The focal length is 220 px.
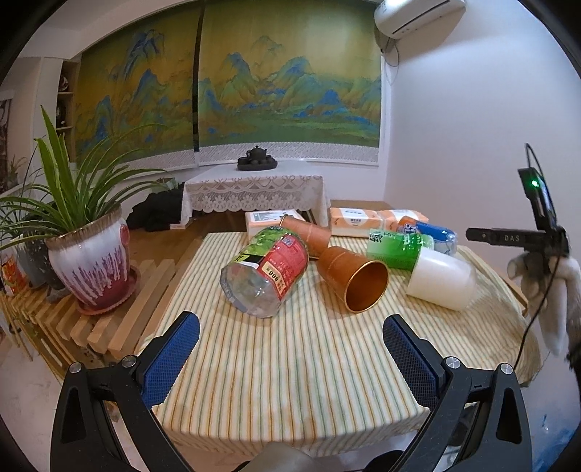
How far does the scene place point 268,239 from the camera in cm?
27.3

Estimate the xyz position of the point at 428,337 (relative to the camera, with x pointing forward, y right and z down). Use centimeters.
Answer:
(22.5, 17.0, 11.2)

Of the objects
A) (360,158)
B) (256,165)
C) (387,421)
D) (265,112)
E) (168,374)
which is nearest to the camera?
(168,374)

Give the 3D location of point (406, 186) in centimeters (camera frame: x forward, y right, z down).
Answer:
(146.4, 85.4, -45.2)

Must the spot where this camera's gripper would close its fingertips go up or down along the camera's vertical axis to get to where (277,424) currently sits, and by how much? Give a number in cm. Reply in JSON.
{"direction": "down", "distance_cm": 11.7}

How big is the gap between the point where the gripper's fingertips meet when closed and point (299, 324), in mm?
140

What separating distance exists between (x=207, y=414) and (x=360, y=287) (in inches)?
9.74

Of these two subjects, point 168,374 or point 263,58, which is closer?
point 168,374

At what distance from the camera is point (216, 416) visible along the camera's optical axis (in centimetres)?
14.8

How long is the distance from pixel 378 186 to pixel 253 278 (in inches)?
73.02

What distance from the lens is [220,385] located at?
0.586 feet

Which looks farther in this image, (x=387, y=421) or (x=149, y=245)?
(x=149, y=245)

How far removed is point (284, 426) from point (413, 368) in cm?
13.8

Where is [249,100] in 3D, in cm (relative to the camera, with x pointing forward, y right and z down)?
(141.3, -32.2, -111.6)

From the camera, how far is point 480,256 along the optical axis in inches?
31.41

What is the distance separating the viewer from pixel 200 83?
1.29m

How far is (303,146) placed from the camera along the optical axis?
1.62 metres

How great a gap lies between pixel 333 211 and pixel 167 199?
1.15 metres

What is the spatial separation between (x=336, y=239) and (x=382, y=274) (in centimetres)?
19.3

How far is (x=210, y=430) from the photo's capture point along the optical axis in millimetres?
133

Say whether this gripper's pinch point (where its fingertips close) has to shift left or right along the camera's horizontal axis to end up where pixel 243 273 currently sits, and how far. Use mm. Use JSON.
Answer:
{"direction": "left", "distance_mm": 51}

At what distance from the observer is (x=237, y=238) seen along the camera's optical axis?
465 millimetres

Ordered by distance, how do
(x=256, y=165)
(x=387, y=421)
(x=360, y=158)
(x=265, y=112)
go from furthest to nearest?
(x=360, y=158) > (x=265, y=112) > (x=256, y=165) > (x=387, y=421)

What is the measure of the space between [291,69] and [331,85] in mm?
337

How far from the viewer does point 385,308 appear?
28.0 cm

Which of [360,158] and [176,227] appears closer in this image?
[176,227]

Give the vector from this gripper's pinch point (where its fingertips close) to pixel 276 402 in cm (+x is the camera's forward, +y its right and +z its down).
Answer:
(3.6, -1.4, 10.6)
